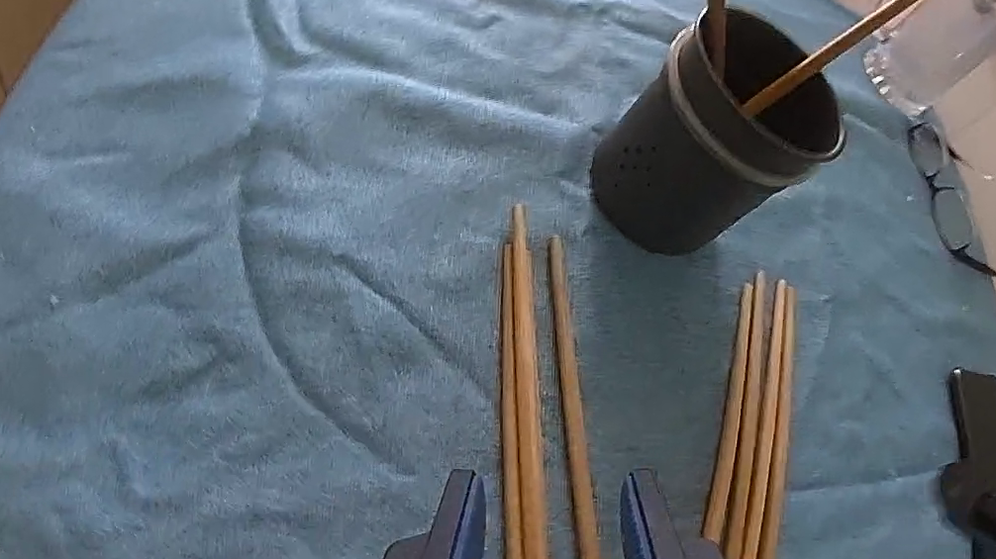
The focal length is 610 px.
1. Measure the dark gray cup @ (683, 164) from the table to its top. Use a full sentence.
In this pose, the height of the dark gray cup @ (683, 164) is 97 millimetres.
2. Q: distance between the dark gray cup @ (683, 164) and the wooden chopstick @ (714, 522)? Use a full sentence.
The wooden chopstick @ (714, 522) lies at a distance from the dark gray cup @ (683, 164) of about 152 millimetres.
